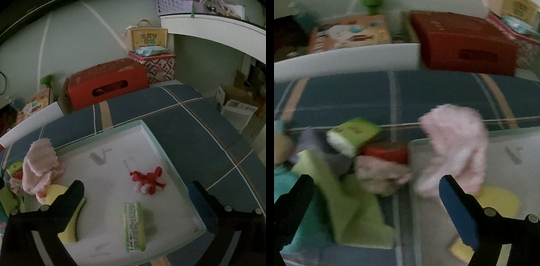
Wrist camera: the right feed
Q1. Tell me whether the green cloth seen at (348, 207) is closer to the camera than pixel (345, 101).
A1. Yes

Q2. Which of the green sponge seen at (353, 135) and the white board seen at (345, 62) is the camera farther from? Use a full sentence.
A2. For the green sponge seen at (353, 135) versus the white board seen at (345, 62), the deeper object is the white board.

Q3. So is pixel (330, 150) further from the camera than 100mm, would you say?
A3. Yes

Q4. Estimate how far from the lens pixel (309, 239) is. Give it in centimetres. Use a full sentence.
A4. Relative to the camera, pixel (309, 239) sits at a depth of 11.5cm.

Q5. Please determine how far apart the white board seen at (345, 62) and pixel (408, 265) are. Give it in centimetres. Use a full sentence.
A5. The distance separating the white board seen at (345, 62) and pixel (408, 265) is roughly 40.9cm.

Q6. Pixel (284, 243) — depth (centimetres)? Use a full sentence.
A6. The range from the camera to pixel (284, 243) is 5.3cm.

